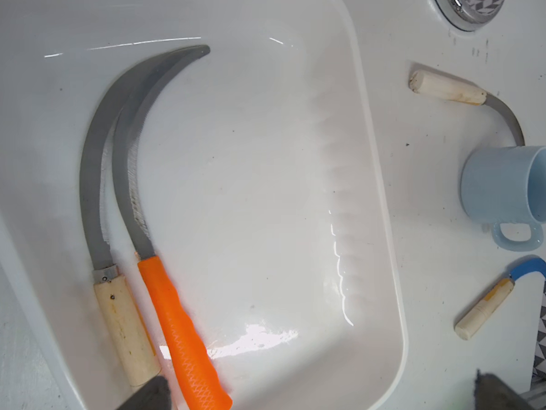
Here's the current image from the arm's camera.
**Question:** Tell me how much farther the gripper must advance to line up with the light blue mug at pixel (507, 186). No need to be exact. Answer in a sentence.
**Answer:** Along the tool axis, the light blue mug at pixel (507, 186) sits beyond the tool tip by 11 in.

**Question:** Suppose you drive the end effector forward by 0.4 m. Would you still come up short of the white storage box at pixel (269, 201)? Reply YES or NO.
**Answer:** NO

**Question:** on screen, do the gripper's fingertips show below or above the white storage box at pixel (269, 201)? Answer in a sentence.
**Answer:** In the picture, the gripper's fingertips are below the white storage box at pixel (269, 201).

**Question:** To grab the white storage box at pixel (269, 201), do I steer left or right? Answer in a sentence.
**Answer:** Horizontally, the white storage box at pixel (269, 201) is offset from the gripper to the left.

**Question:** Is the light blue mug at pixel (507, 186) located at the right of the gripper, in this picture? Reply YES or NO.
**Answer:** YES

